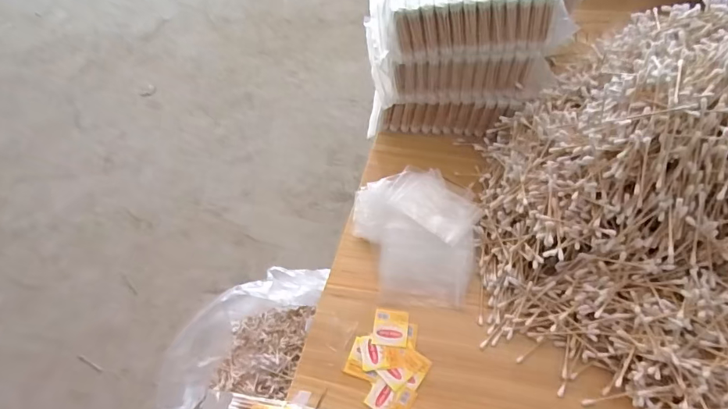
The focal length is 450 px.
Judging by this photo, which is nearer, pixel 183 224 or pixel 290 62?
pixel 183 224

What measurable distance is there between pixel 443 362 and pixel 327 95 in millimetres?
1231

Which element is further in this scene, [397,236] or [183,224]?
[183,224]

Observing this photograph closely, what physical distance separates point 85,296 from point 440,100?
40.30 inches

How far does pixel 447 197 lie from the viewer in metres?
0.574

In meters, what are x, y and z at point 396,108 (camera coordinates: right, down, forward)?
(0.048, -0.142, 0.672)

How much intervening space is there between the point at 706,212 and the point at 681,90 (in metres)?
0.119

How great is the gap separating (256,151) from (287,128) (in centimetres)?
14.2

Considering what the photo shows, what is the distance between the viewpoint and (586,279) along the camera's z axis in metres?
0.472

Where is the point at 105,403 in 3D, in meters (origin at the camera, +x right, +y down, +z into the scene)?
(-0.585, 0.449, 1.025)

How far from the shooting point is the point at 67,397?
1.045m

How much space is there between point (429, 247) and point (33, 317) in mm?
1226

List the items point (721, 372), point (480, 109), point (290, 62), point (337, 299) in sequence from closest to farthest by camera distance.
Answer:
1. point (721, 372)
2. point (337, 299)
3. point (480, 109)
4. point (290, 62)

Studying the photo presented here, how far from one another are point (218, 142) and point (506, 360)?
1.298 meters

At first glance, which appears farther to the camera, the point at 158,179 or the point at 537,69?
the point at 158,179

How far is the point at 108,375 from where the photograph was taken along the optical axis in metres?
1.054

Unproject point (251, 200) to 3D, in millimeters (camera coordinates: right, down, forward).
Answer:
(-332, -13, 1344)

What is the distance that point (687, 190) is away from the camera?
1.394ft

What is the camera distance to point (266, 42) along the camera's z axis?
6.063 feet

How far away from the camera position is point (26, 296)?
1.220 metres

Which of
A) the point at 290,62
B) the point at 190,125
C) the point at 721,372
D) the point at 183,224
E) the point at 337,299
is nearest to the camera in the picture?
the point at 721,372

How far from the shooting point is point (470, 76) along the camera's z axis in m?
0.600

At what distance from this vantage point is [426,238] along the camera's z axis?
53.5 cm
